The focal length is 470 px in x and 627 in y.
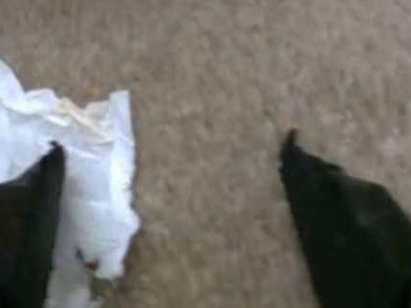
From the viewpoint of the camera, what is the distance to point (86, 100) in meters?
0.160

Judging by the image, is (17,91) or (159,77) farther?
(159,77)

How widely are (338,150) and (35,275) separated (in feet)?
0.310

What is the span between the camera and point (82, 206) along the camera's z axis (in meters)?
0.139

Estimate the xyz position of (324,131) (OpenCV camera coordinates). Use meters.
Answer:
(0.036, -0.005, 0.151)

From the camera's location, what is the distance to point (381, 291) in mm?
93

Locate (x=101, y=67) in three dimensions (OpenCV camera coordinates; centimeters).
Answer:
(-3.8, -2.3, 16.5)

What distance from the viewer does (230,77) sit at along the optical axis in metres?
0.156

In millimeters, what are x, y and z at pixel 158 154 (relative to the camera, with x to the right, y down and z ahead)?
(-16, 0, 150)

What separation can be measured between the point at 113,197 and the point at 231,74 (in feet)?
0.163

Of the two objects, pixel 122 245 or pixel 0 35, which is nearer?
pixel 122 245

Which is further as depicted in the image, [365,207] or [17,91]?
[17,91]

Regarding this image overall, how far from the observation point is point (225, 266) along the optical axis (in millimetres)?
137

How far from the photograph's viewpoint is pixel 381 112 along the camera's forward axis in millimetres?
150

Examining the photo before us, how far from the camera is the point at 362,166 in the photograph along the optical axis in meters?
0.146

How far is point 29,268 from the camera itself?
9.1cm

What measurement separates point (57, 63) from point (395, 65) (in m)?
0.114

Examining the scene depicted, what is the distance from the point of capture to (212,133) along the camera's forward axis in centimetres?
15.1

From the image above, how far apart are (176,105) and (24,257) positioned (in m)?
0.078

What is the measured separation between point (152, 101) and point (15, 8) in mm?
69

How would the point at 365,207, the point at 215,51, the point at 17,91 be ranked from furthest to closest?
1. the point at 215,51
2. the point at 17,91
3. the point at 365,207

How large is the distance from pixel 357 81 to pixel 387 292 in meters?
0.074

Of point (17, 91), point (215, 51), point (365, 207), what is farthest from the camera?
point (215, 51)
